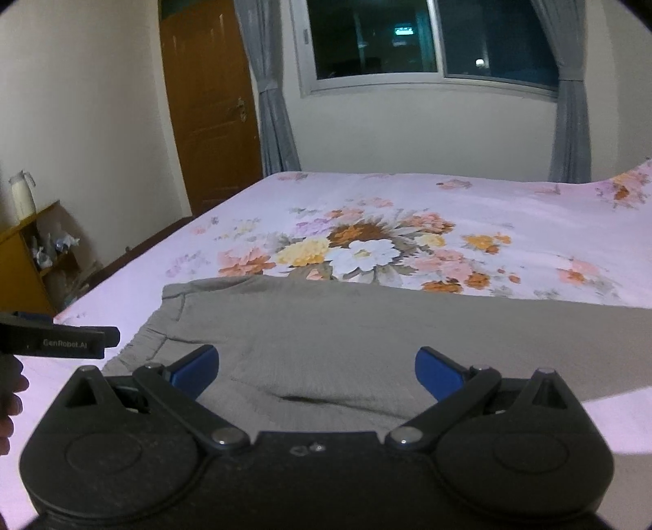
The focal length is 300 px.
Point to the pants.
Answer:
(346,326)

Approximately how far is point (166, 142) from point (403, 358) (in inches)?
105.09

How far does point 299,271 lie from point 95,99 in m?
2.224

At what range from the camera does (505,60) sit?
1206 mm

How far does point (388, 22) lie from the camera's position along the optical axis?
1358mm

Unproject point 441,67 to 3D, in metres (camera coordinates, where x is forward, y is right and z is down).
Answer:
(1.400, 0.733, -1.267)

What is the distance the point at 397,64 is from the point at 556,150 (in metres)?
1.104

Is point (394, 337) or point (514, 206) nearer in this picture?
point (394, 337)

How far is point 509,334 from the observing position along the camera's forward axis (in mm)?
345

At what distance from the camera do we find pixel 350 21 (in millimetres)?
1424

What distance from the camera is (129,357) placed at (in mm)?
363

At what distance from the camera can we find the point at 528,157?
140.4 centimetres

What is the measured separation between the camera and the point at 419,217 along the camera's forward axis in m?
0.729

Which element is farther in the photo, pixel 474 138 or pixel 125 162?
pixel 125 162

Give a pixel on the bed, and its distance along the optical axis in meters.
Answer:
(448, 204), 0.797 meters

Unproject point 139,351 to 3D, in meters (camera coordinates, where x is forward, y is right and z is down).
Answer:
(0.374, -0.260, 0.106)

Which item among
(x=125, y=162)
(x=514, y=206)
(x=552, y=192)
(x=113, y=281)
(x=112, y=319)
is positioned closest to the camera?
(x=112, y=319)

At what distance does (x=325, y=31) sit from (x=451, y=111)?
3.185ft

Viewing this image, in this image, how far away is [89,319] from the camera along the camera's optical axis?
0.454 metres
